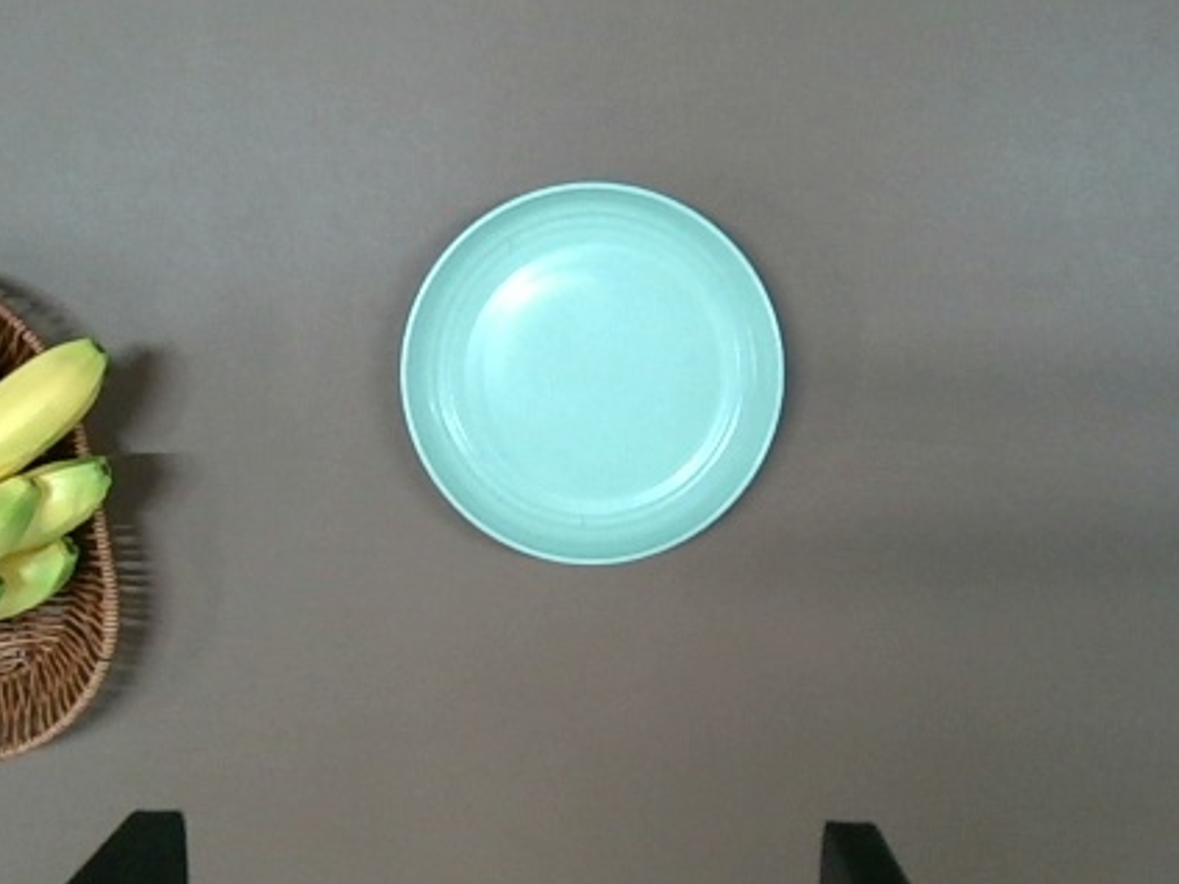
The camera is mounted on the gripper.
Estimate the distance between the camera and the mint-green plate at (593, 337).
[a] 90.1 cm
[b] 57.5 cm
Answer: b
check: width of the mint-green plate at (593, 337) < 46 cm?
[a] No
[b] Yes
Answer: b
